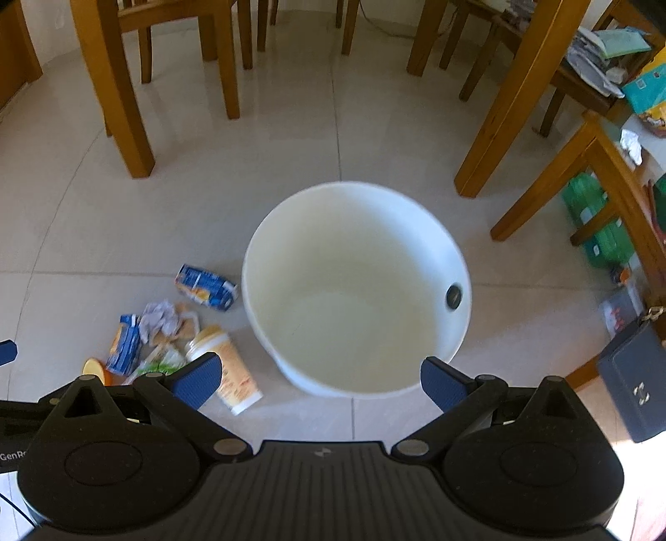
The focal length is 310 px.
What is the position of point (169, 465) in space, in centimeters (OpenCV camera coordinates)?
(-3.1, 3.6, 4.6)

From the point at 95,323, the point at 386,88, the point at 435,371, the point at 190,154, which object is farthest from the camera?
the point at 386,88

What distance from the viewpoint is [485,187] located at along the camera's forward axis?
29.95 inches

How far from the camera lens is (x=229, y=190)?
607 millimetres

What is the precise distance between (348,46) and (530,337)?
4.148ft

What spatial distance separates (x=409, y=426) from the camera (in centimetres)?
44.9

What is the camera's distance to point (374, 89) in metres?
0.91

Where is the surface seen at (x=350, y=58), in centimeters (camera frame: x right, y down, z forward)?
(10.8, -95.7, 100.8)

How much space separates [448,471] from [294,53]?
4.542 ft

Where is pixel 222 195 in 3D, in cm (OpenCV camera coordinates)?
(-22.0, -19.0, 60.1)

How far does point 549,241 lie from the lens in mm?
712

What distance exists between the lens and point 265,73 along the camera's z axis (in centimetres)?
89.5

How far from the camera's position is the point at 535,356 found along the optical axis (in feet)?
1.86

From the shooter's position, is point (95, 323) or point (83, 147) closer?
point (95, 323)

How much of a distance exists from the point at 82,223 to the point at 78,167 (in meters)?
0.25

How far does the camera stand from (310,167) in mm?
711

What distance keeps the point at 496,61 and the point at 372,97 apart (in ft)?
3.39

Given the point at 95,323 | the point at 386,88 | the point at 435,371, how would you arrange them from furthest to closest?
the point at 386,88
the point at 95,323
the point at 435,371

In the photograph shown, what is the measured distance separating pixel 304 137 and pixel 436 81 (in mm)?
742

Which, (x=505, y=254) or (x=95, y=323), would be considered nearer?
(x=95, y=323)

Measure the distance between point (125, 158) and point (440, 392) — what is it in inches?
28.39

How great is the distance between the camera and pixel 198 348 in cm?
39.6

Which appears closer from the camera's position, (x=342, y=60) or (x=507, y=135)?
(x=507, y=135)
